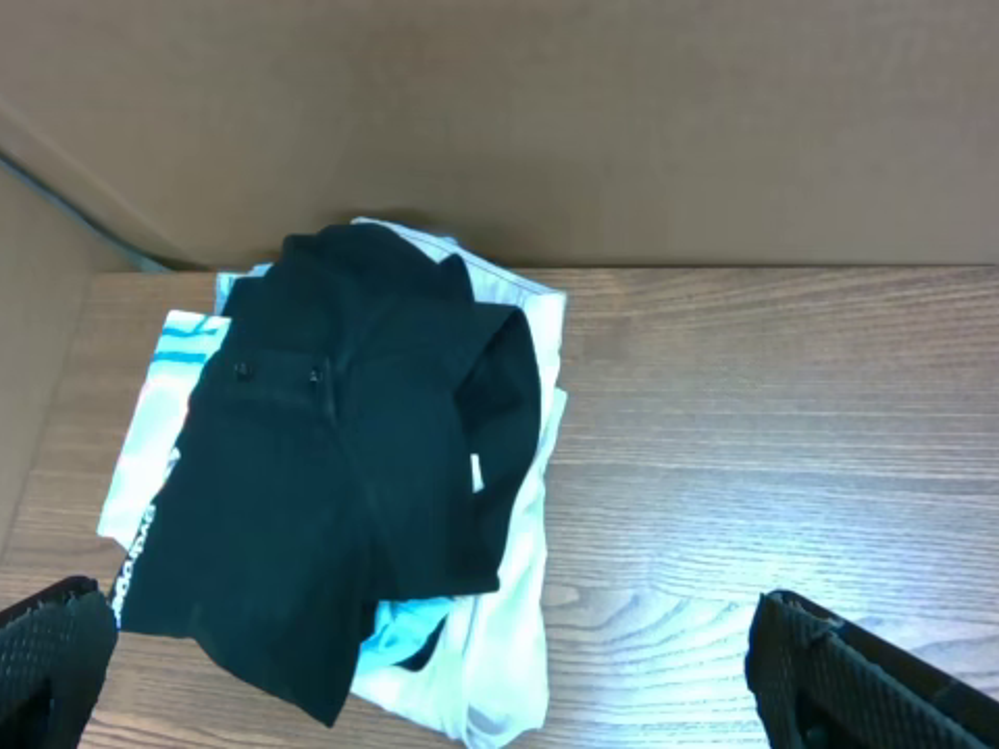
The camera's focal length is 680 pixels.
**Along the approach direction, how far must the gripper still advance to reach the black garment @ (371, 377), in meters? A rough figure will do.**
0.24 m ahead.

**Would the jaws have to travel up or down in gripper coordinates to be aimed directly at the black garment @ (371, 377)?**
For pointing at the black garment @ (371, 377), the required vertical shift in the tool frame is down.

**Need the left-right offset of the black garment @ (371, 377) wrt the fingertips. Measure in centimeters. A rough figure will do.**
For the black garment @ (371, 377): 3 cm to the left.

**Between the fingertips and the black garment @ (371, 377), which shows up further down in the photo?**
In the photo, the fingertips appear further down.

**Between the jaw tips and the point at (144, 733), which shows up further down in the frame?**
The point at (144, 733) is further down in the frame.

